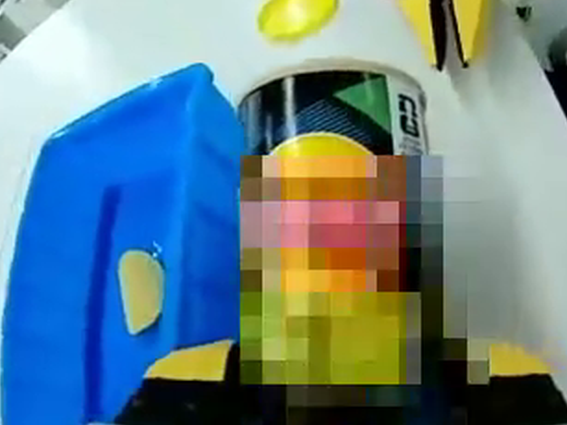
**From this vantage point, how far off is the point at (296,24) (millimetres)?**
287 mm

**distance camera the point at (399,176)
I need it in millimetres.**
96 mm

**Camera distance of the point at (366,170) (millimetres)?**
94 mm

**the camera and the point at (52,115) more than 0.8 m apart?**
no

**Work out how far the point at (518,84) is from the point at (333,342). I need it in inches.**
7.4 in

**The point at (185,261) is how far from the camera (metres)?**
0.156 m

